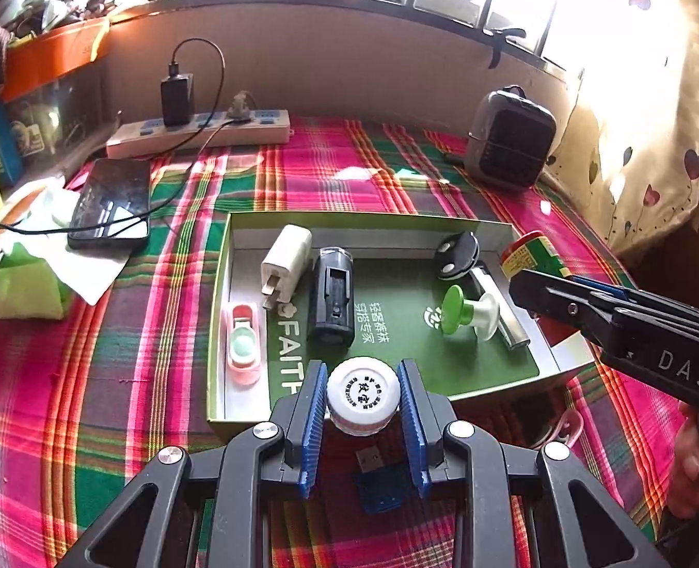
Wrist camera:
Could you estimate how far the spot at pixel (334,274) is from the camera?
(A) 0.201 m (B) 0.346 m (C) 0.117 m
A
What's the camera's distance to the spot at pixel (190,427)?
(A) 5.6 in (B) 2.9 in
A
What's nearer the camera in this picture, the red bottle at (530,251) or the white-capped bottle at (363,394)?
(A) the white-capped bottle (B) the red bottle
A
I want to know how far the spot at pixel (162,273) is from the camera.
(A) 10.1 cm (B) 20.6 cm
B
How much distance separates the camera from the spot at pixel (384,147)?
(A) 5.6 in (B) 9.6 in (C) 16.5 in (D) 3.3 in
C
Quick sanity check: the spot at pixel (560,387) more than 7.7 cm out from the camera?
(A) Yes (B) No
A
